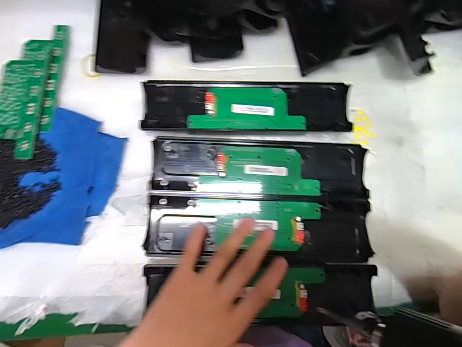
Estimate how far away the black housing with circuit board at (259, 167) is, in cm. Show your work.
Endpoints: (153, 166), (363, 171)
Real size ≈ 24.3 cm
Size in the image = √((363 - 153)² + (171 - 166)²) = 210 px
Focal length ≈ 270 px
Distance = focal length · real size / size in the image = 270 · 24.3 / 210 = 31.2 cm
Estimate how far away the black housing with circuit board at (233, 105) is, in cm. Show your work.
Endpoints: (144, 104), (346, 107)
Real size ≈ 24.3 cm
Size in the image = √((346 - 144)² + (107 - 104)²) = 202 px
Distance = focal length · real size / size in the image = 270 · 24.3 / 202 = 32.5 cm
